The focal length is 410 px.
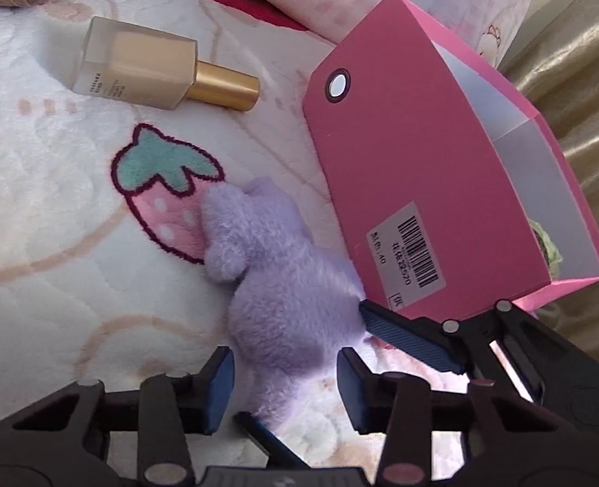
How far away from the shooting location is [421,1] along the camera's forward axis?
1.162ft

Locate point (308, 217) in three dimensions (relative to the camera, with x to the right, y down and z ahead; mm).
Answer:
(6, -16, 241)

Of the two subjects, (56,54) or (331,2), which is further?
(331,2)

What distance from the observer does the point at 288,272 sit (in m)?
0.173

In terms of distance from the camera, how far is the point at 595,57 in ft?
1.771

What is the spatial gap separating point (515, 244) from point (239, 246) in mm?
123

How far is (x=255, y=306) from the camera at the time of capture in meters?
0.162

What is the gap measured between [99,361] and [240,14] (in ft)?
0.889

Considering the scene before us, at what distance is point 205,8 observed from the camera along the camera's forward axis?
261 mm

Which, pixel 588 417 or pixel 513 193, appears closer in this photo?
pixel 588 417

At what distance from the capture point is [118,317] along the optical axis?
0.148 meters

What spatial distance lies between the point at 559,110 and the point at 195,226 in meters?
0.731

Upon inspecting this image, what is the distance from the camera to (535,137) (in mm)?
399

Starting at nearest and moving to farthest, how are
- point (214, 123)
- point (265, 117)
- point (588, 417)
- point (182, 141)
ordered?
point (588, 417), point (182, 141), point (214, 123), point (265, 117)

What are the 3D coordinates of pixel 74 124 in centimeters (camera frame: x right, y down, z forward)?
(-11.0, -6.0, 17.2)

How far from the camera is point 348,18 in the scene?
1.095 ft

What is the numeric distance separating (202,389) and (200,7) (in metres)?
0.269

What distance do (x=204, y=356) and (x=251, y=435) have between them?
3.9 centimetres

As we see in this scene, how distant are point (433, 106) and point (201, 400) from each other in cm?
18.1

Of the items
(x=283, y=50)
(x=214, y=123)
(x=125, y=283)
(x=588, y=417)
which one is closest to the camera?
(x=588, y=417)

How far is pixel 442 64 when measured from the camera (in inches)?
7.66

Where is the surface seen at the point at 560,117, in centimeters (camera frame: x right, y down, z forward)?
(48.8, -23.9, 61.7)

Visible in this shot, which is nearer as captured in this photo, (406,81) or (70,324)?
(70,324)
